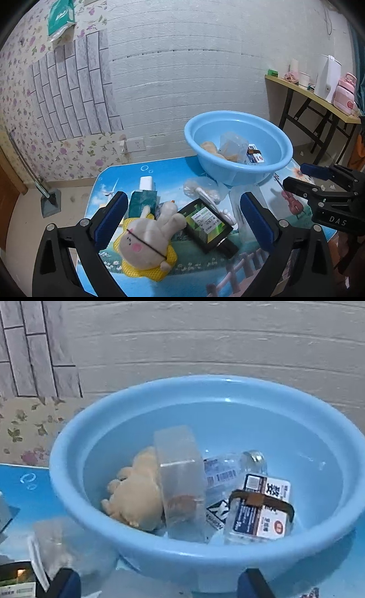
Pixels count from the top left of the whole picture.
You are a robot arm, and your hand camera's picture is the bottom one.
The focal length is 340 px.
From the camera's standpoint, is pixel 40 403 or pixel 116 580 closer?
pixel 116 580

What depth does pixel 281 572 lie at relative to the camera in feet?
0.75

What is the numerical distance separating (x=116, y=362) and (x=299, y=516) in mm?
611

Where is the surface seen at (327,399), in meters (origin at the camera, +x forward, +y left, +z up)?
(0.714, -0.332, 0.120)

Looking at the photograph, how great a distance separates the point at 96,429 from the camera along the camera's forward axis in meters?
0.30

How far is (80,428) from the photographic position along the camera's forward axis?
281 mm

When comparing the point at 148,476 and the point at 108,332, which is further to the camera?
the point at 108,332

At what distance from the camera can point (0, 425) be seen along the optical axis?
0.96 metres

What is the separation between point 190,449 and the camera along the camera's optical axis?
0.24 meters

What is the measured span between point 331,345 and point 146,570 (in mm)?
627

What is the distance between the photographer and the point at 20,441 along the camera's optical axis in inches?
38.66

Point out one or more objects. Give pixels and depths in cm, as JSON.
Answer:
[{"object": "tan plush toy", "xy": [133, 495], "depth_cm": 27.1}, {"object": "light blue basin", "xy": [217, 561], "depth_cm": 15.4}, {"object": "banded label pack", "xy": [261, 517], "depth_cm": 26.5}]

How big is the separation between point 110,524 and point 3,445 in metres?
1.01

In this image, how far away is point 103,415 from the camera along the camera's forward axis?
1.023 ft

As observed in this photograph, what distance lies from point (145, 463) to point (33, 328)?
25.49 inches

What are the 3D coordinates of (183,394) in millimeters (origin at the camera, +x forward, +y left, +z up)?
(359, -2, 60)

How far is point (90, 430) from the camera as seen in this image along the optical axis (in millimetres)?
295

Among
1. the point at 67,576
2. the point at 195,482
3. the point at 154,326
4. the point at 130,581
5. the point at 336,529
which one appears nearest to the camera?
the point at 67,576
